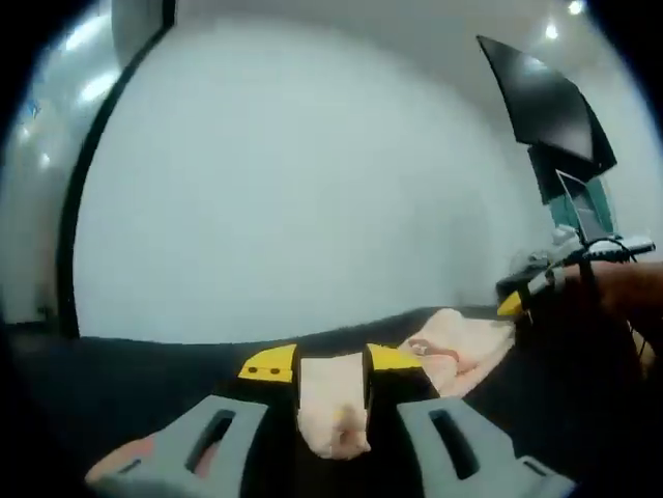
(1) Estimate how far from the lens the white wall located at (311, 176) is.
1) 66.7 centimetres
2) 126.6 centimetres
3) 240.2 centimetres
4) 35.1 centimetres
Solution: 1) 66.7 centimetres
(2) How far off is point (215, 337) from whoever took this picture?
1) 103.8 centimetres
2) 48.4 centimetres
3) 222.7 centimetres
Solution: 2) 48.4 centimetres
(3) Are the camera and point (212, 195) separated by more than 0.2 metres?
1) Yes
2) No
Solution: 1) Yes
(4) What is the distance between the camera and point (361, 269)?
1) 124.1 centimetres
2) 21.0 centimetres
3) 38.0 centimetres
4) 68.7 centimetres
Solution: 4) 68.7 centimetres
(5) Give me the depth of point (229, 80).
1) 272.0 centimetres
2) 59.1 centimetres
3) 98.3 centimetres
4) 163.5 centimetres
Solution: 2) 59.1 centimetres
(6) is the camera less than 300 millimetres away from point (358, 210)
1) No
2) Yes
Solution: 1) No
